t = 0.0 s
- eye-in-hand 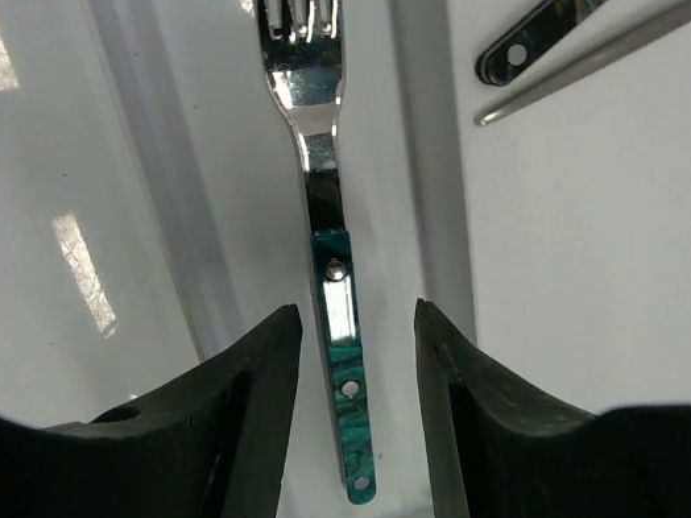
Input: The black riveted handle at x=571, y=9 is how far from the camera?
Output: 16.0 cm.
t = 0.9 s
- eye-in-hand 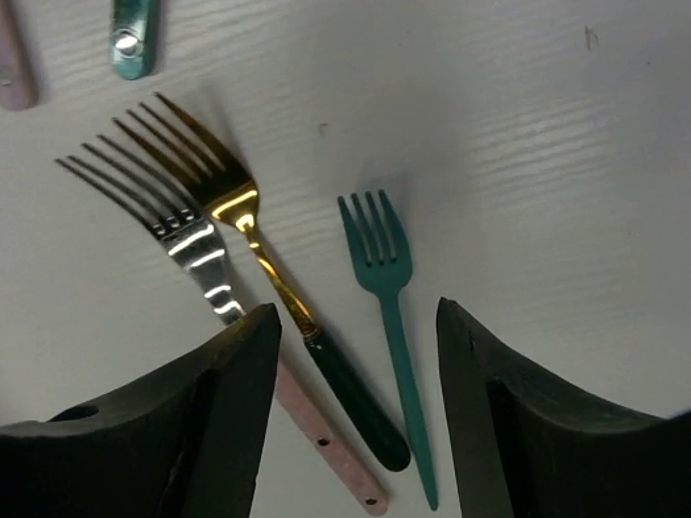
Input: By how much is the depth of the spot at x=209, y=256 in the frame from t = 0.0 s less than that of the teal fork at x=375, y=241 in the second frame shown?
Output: 3.0 cm.
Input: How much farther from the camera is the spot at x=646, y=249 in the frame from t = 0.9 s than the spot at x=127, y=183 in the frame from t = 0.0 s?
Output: 3.5 cm.
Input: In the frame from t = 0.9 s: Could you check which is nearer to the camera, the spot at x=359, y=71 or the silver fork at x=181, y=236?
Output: The spot at x=359, y=71.
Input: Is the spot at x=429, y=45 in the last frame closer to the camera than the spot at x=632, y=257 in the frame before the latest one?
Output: Yes.
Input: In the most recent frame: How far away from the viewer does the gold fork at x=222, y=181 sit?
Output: 19.0 cm.
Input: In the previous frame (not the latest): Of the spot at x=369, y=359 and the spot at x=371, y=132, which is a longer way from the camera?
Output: The spot at x=369, y=359.
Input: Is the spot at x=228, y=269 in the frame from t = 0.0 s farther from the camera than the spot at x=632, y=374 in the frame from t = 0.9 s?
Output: No.
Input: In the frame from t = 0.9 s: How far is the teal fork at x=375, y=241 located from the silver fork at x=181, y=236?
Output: 7.4 cm.
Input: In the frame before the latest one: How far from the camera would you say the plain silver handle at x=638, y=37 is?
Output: 17.4 cm.
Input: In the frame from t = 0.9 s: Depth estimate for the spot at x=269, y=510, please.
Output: 28.1 cm.
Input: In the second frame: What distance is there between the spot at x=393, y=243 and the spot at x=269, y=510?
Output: 17.4 cm.
